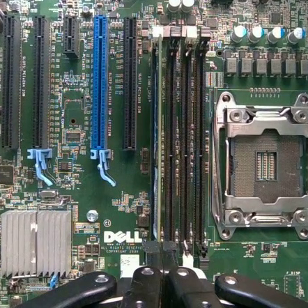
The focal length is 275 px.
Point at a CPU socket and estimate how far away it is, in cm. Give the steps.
Location: (267, 157)
Endpoints: (265, 106), (265, 226)
Size in pixels = 226 - 106 = 120 px
True size: about 8.4 cm
Distance from the camera = focal length * true size / size in pixels = 275 * 8.4 / 120 = 19.2 cm
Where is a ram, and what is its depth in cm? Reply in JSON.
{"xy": [155, 148], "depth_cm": 19.0}
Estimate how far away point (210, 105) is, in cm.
19.5
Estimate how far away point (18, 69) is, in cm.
19.0
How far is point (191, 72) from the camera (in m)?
0.19
